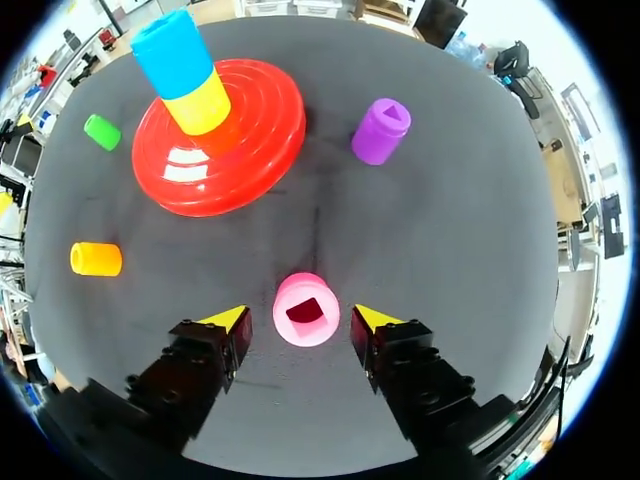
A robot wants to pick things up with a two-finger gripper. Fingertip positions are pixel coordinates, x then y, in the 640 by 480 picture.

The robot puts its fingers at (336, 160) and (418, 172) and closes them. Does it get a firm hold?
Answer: No

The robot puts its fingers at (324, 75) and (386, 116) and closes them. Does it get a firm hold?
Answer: No

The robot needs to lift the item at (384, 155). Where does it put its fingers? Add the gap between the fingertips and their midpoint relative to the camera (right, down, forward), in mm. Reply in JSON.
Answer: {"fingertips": [[348, 119], [404, 155]], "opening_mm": 53, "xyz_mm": [54, -77, 149]}

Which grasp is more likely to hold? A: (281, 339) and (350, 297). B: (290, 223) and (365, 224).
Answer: A

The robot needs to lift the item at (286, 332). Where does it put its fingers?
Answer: [[261, 310], [347, 296]]

